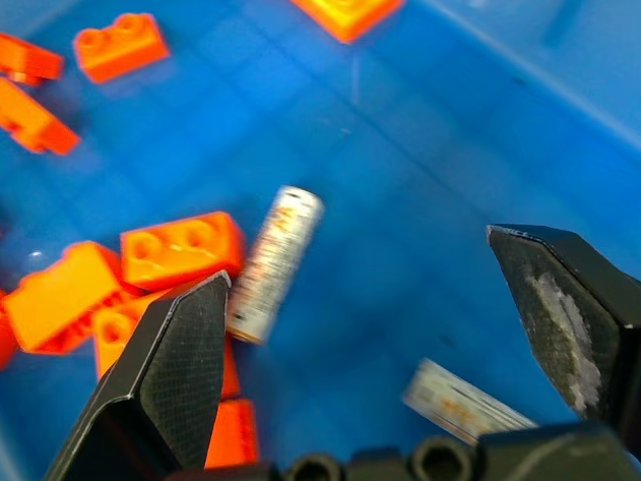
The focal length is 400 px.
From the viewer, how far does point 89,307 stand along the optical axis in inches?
4.34

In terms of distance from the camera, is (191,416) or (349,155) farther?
(349,155)

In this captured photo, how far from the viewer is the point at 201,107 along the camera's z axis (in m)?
0.14

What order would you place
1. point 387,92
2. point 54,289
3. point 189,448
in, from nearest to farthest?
point 189,448, point 54,289, point 387,92

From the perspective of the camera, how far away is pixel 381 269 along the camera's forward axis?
12.4cm

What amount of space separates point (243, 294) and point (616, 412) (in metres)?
0.09

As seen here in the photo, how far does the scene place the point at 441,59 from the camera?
0.485 ft

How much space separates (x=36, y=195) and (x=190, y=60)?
0.07 m

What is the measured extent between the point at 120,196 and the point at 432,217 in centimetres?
10.6

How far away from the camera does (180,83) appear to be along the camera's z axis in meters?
0.15

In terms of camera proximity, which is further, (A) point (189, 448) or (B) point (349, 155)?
(B) point (349, 155)

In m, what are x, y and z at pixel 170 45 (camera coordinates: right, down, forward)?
(-0.060, -0.078, 0.157)

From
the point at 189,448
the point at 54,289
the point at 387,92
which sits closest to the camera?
the point at 189,448

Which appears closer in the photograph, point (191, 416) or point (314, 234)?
point (191, 416)

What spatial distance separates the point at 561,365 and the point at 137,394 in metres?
0.07

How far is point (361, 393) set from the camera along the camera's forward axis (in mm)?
112

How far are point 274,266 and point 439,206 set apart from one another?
0.185 feet

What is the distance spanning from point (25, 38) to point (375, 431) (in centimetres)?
20.0

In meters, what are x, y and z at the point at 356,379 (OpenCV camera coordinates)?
(0.010, 0.039, 0.113)

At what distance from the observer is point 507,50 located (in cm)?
13.9

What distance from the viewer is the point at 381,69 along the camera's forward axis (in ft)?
0.49

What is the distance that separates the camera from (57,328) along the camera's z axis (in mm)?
109

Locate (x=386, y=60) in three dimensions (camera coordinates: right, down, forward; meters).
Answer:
(0.025, -0.067, 0.149)
